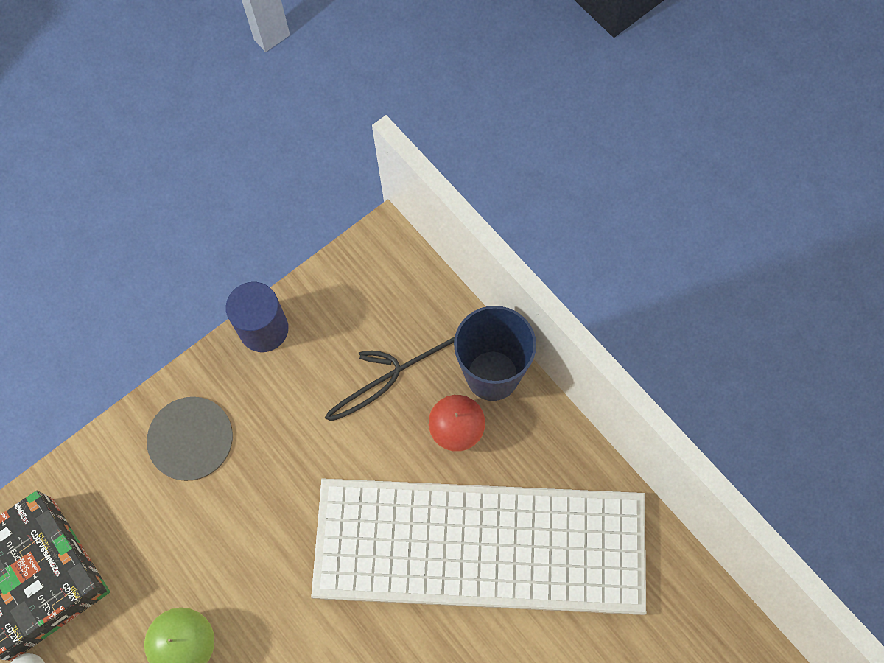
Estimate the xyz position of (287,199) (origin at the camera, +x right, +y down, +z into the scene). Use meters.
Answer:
(-0.324, -0.277, 2.292)

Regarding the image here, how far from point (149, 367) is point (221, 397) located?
3.174 ft

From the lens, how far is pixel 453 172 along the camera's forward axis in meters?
2.305

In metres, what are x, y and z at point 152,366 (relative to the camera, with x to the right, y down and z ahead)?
(-0.575, 0.070, 2.174)

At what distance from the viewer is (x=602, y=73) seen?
2378 millimetres

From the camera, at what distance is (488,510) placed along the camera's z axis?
119.6cm

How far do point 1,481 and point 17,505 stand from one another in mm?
1014

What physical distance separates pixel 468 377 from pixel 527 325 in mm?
84

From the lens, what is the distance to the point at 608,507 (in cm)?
119.4

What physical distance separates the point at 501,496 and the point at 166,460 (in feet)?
1.248

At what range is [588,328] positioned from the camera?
218.2 centimetres

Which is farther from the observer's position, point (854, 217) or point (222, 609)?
point (854, 217)

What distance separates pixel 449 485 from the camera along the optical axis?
3.967 ft

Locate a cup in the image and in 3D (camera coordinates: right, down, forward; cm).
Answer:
(494, 351), at (6.1, 2.3, 126.8)

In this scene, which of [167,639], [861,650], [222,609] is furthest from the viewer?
[222,609]

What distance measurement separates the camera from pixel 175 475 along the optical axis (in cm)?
123.0

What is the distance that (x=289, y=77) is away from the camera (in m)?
2.390

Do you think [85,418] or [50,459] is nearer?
[50,459]
